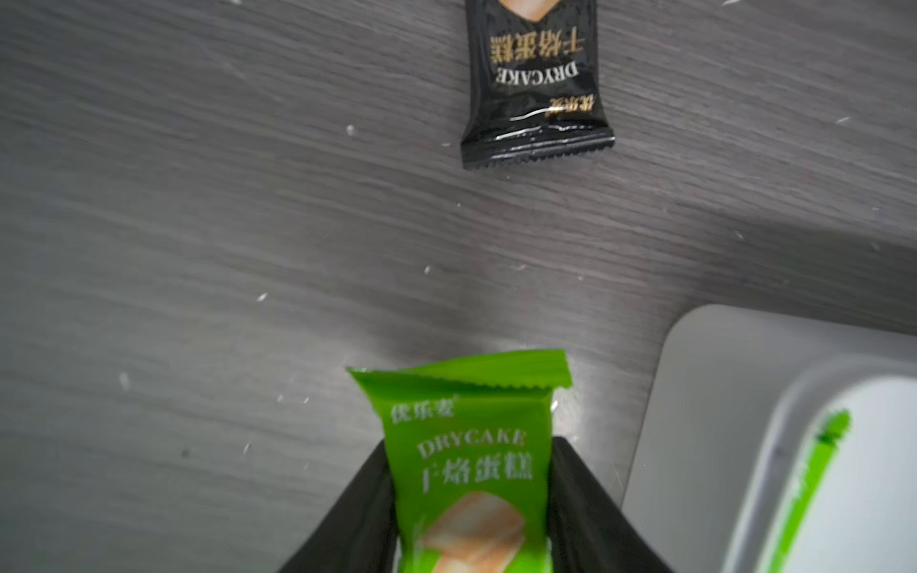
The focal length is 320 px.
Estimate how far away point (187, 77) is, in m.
0.117
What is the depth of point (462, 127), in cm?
12.4
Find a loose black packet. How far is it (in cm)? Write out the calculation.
Location: (536, 75)
Opposite edges: (470, 84), (599, 84)
Span in pixels = 599 − 470 = 129 px
Real span ≈ 4.4 cm
Depth = focal length × real span / span in pixels = 320 × 4.4 / 129 = 10.9 cm
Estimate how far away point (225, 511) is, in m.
0.145
